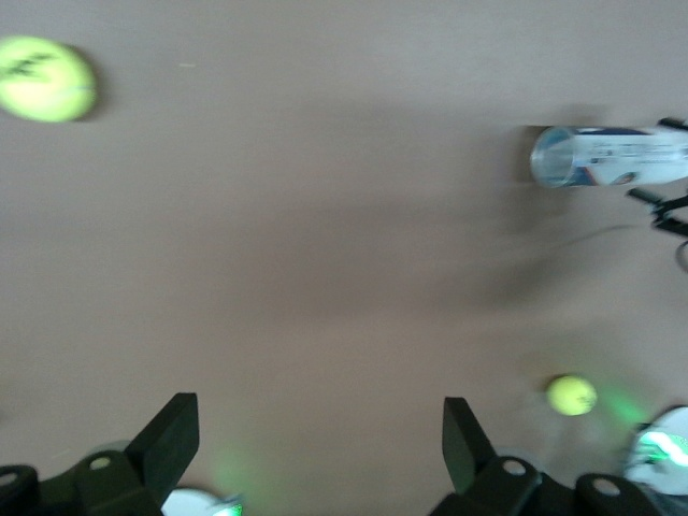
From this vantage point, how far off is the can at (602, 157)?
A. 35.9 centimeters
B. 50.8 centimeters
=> B
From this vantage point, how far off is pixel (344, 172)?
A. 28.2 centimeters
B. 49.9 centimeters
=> B
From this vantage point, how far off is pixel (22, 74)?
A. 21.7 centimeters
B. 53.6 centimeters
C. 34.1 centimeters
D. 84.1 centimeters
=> C
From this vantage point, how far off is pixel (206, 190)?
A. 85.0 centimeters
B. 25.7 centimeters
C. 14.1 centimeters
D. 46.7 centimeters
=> D
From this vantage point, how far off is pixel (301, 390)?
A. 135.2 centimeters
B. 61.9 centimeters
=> B
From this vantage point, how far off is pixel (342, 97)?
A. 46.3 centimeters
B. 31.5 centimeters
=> A
